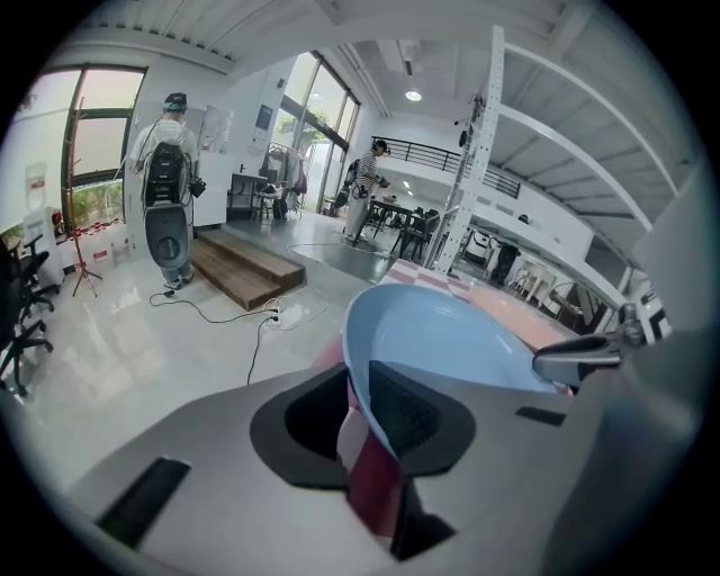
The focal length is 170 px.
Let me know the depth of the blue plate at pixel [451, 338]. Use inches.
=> The camera is 7.8 inches from the blue plate at pixel [451, 338].
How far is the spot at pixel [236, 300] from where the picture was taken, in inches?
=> Its depth is about 46.7 inches.
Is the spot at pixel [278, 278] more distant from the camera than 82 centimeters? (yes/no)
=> Yes
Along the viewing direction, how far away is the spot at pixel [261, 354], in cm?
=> Around 89.7 centimeters.
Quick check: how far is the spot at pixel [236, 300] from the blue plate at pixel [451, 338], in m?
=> approx 1.469 meters
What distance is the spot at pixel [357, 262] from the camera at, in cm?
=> Looks like 191.8 centimeters.
